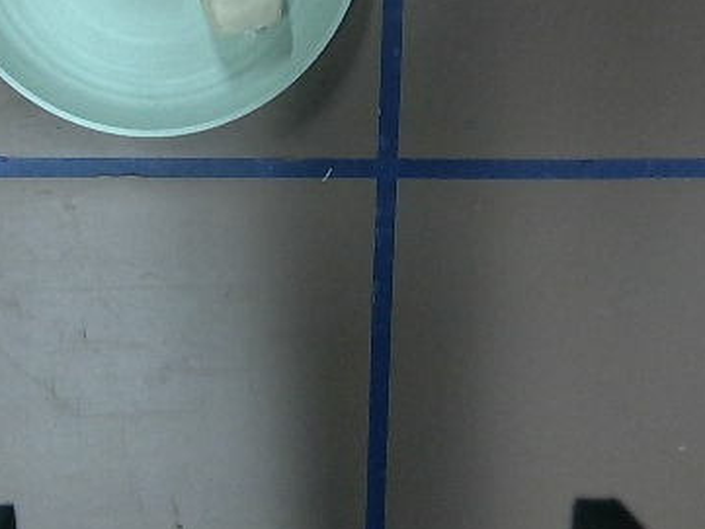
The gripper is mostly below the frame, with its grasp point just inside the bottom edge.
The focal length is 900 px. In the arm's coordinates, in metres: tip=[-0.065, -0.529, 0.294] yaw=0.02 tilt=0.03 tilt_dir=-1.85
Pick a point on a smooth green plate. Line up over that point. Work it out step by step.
Smooth green plate: pixel (102, 36)
Spot straight below the gripper: (247, 236)
Offset right in the image ~ -0.070 m
Offset up in the image ~ 0.101 m
Image right, in the arm's axes = (cos(yaw), sin(yaw)) = (cos(0.02), sin(0.02)) = (1.000, 0.020)
Image up, in the arm's axes = (-sin(yaw), cos(yaw)) = (-0.020, 1.000)
Move = offset right * image right + offset up * image up = -0.070 * (1.000, 0.020) + 0.101 * (-0.020, 1.000) = (-0.072, 0.100) m
Goal = tip + move = (-0.065, -0.529) + (-0.072, 0.100) = (-0.137, -0.429) m
Length of the move = sqrt((-0.072)**2 + 0.100**2) = 0.123 m
Already lined up (within 0.02 m)? 0.123 >= 0.02, so no
